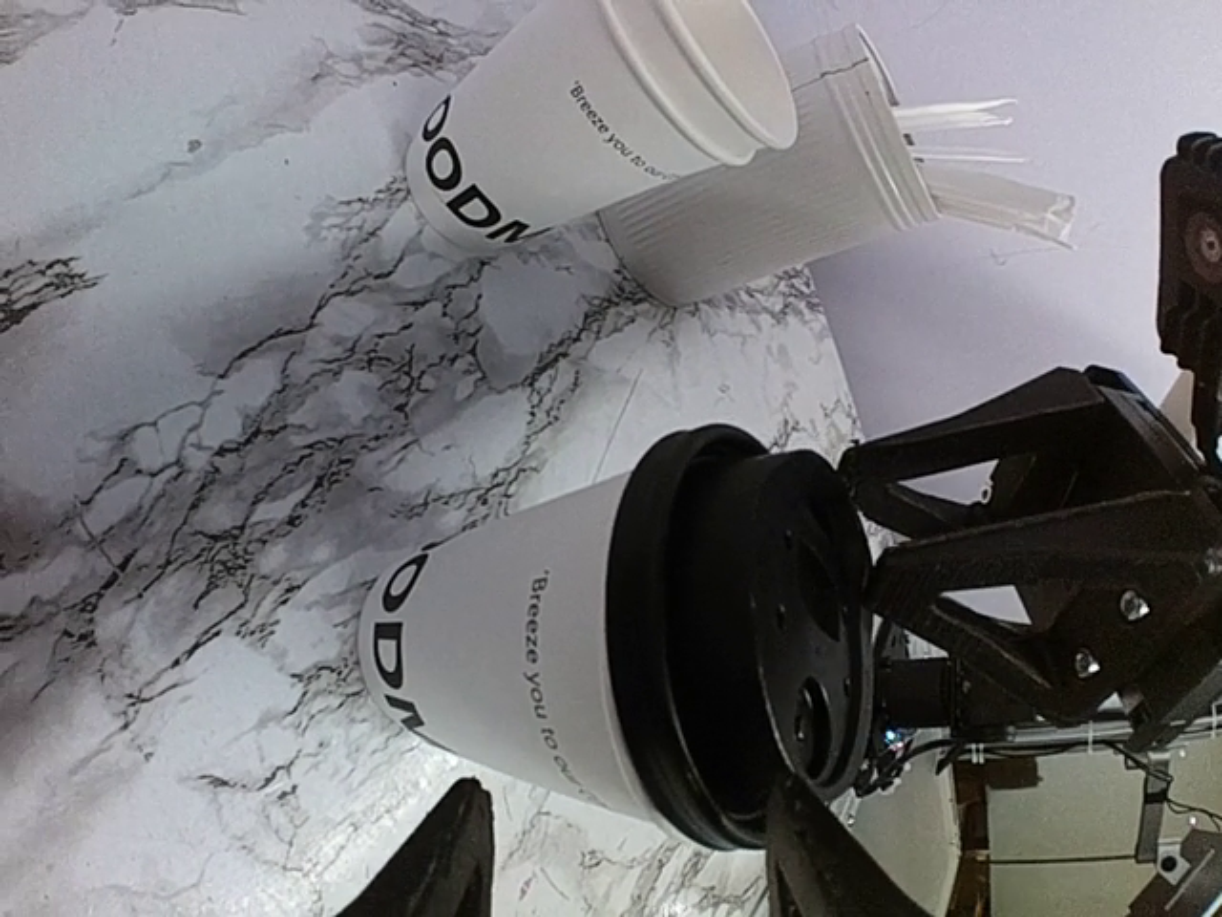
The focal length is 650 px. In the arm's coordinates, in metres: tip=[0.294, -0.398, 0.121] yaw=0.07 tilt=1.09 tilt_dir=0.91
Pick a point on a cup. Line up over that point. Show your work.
Cup: at (604, 100)
Spot straight below the gripper: (321, 734)
Error right in the picture ~ 0.013 m
Error up in the picture ~ 0.170 m
Picture right, in the arm's axes = (cos(yaw), sin(yaw)) = (cos(0.07), sin(0.07)) = (0.998, 0.070)
Picture up, in the arm's axes = (-sin(yaw), cos(yaw)) = (-0.070, 0.998)
Move = error right * picture right + error up * picture up = 0.013 * (0.998, 0.070) + 0.170 * (-0.070, 0.998) = (0.001, 0.171) m
Goal = tip + move = (0.294, -0.398) + (0.001, 0.171) = (0.295, -0.227) m
Length of the move = sqrt(0.001**2 + 0.171**2) = 0.171 m
Lined up before moving (within 0.02 m)? 0.171 >= 0.02, so no
